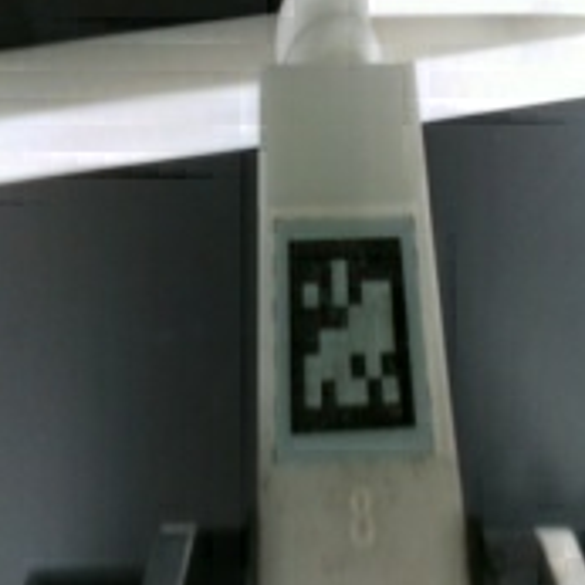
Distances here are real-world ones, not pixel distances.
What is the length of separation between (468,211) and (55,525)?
358mm

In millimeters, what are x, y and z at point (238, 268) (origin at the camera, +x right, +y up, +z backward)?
(-33, 8, -332)

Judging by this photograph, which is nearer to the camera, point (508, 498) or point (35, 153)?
point (35, 153)

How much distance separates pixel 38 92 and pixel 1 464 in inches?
9.12

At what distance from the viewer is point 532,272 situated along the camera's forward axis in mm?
339

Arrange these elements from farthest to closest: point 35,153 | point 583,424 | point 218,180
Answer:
point 583,424
point 218,180
point 35,153

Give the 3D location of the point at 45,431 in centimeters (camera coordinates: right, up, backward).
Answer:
(-17.7, -5.6, -40.0)

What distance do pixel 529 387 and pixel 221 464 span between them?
238mm

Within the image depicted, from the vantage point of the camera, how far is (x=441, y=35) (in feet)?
0.77

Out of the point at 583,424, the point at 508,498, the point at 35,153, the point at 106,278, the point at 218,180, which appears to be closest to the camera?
the point at 35,153

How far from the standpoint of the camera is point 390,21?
24.1cm

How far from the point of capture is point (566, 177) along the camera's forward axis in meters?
0.30

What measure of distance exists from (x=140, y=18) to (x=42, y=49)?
4.8 centimetres

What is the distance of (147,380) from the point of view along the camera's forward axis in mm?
377

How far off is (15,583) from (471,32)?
47.1 centimetres

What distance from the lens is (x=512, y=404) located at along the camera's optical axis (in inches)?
15.77

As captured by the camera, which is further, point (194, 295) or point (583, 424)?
point (583, 424)

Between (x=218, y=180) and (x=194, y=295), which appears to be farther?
(x=194, y=295)

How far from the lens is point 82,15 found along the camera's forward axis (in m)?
0.26

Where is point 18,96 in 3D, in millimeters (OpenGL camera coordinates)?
(-123, 50, -250)

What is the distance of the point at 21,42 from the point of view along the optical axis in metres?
0.26

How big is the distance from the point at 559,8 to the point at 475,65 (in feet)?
0.12

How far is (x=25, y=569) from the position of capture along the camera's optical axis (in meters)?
0.49
